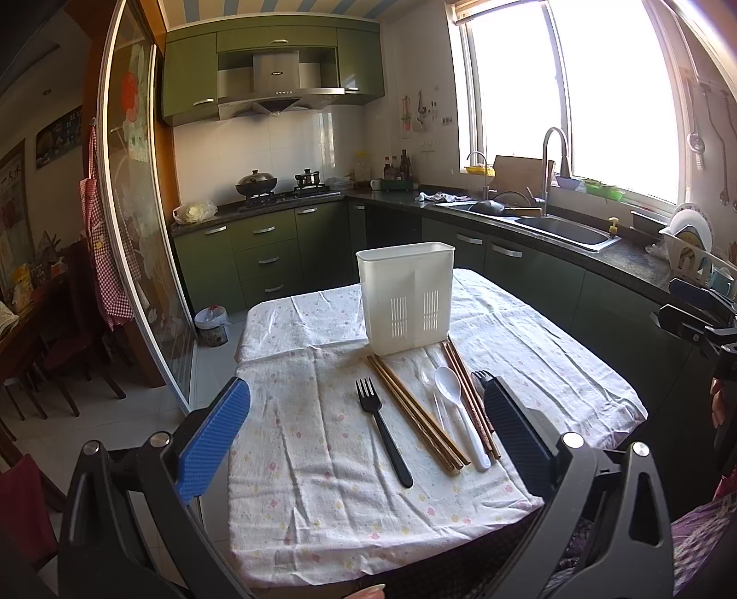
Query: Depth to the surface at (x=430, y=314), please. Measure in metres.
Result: Around 0.44 m
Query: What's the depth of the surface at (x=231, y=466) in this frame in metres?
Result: Around 0.27 m
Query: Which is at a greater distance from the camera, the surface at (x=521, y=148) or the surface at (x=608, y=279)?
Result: The surface at (x=521, y=148)
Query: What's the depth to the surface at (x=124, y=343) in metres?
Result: Around 1.46 m
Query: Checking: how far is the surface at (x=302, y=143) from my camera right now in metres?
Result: Around 2.18 m
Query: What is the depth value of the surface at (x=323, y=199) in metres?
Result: Around 1.93 m
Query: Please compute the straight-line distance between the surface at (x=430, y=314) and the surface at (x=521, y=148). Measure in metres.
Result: Around 1.48 m
